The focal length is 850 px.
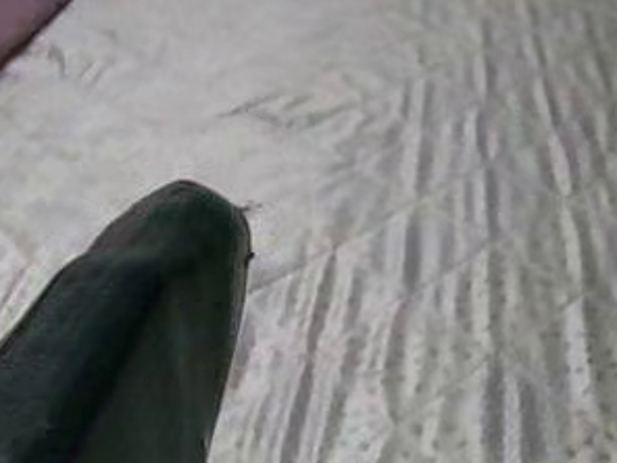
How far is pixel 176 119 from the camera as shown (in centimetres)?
97.2

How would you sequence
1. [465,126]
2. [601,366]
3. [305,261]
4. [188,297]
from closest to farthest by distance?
1. [188,297]
2. [601,366]
3. [305,261]
4. [465,126]

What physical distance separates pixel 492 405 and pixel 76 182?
0.510m

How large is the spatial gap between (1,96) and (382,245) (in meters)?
0.578

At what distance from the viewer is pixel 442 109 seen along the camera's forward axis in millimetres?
899

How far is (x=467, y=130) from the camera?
858 millimetres

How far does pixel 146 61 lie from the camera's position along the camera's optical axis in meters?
1.101

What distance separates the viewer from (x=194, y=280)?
8.5cm

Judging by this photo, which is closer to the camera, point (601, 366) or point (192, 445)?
point (192, 445)

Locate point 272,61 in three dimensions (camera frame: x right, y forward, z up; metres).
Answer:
(-0.042, 1.049, 0.209)

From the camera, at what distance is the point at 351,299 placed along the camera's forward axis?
0.690 meters

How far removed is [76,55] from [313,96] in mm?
365

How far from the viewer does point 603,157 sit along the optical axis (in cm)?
78.5

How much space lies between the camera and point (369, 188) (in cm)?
80.6

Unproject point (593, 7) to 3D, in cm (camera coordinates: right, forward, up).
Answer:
(36.7, 104.3, 29.1)

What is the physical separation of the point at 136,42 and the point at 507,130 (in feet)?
1.782

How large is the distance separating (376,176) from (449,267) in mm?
156

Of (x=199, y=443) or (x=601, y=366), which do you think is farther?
(x=601, y=366)

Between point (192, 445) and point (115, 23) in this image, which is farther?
point (115, 23)

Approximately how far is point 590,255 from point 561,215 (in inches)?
2.26

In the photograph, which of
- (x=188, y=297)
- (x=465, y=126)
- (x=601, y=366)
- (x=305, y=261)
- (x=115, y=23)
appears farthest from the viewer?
(x=115, y=23)

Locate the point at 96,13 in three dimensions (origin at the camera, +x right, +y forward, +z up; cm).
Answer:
(-29.4, 124.8, 31.0)

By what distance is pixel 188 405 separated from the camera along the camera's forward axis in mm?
86
